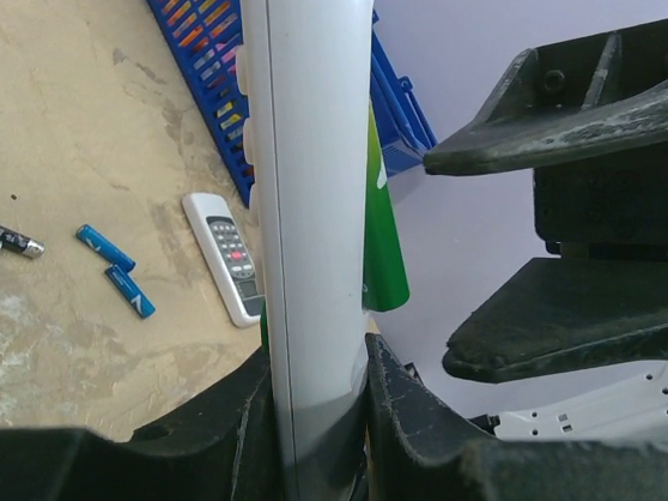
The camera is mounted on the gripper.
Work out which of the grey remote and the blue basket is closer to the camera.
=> grey remote
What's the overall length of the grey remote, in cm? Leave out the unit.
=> 13.4
